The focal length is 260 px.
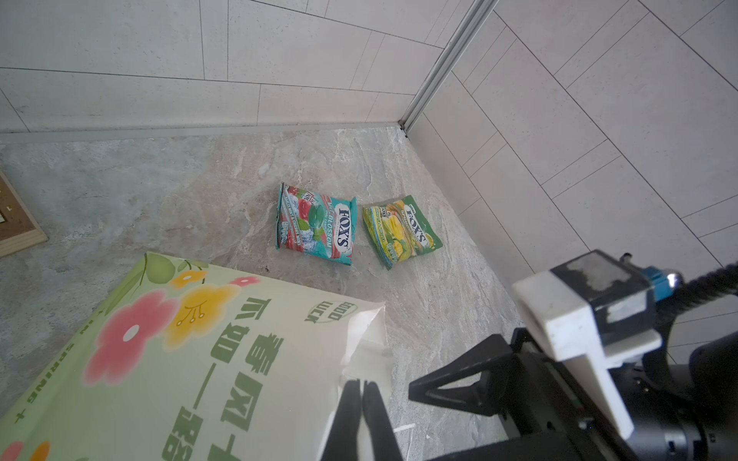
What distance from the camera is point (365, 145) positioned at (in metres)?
0.66

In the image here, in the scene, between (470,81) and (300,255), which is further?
(470,81)

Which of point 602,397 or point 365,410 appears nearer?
point 365,410

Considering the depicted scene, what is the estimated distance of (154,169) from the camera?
403mm

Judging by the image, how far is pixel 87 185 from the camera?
354 millimetres

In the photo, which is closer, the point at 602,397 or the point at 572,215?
the point at 602,397

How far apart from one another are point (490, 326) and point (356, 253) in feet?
1.12

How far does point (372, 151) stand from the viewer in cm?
66.6

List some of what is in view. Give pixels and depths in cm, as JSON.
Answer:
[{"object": "yellow-green packet", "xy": [401, 231], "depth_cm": 57.5}, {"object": "teal-and-red packet", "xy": [315, 226], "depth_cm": 47.8}]

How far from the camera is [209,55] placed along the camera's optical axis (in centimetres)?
41.9

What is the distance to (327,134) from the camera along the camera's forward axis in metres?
0.62

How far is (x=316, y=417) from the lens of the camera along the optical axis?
11.8cm

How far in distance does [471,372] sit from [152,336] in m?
0.22

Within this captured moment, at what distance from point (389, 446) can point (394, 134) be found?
76.9 centimetres

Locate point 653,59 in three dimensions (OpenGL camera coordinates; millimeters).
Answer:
(514, 301, -449)

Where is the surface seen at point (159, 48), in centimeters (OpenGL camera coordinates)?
(-29.2, 27.2, -38.0)

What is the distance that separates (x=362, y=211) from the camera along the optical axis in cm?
55.8

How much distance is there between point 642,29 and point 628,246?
1.204 feet
